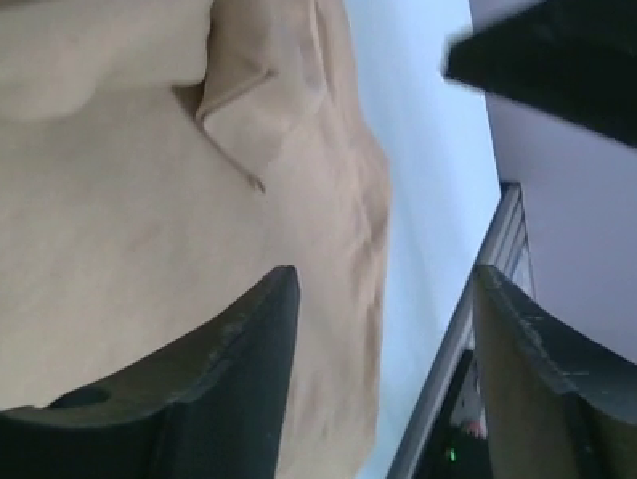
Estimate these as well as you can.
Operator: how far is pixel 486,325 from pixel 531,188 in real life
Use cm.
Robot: Roughly 57.7 centimetres.
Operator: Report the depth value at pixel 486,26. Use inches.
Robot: Close to 7.5 inches.
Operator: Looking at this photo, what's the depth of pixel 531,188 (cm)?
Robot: Estimated at 66.1 centimetres.
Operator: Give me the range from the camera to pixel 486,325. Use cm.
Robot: I'd say 12.4 centimetres.
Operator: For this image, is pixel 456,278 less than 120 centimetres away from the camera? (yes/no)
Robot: yes
